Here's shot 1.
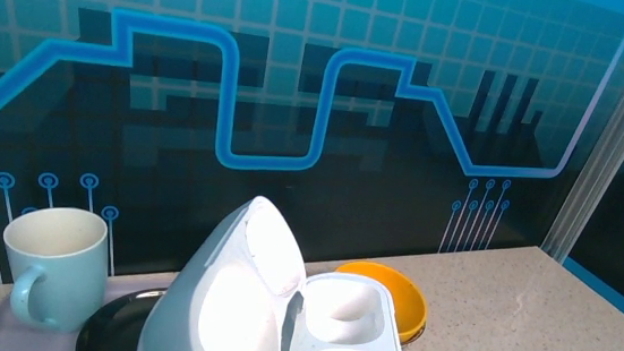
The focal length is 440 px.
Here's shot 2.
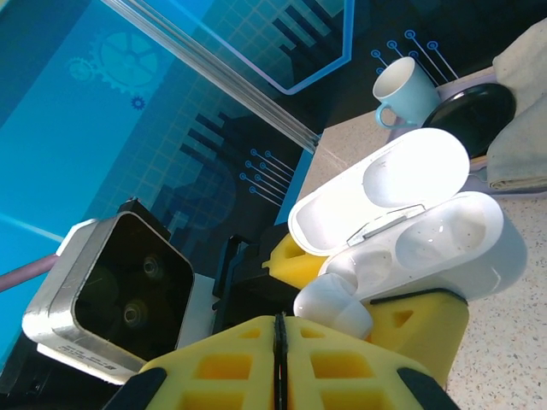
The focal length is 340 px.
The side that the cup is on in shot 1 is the left.
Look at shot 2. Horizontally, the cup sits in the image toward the right.
